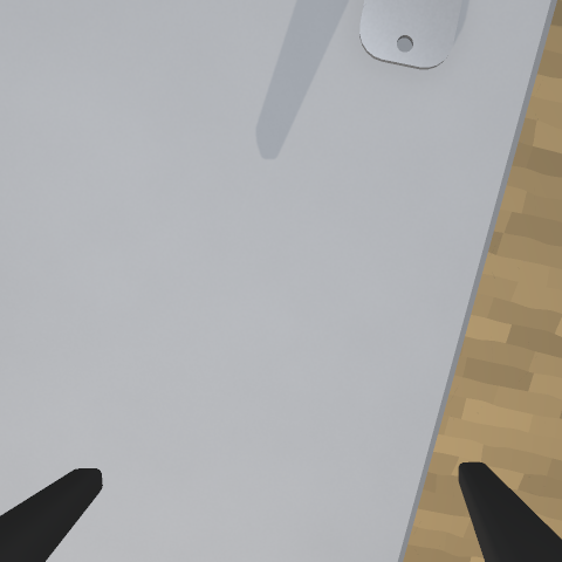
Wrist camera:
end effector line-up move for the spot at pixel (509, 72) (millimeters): right by 55 / up by 91
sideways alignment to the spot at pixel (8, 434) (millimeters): left by 80
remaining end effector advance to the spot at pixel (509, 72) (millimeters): 34
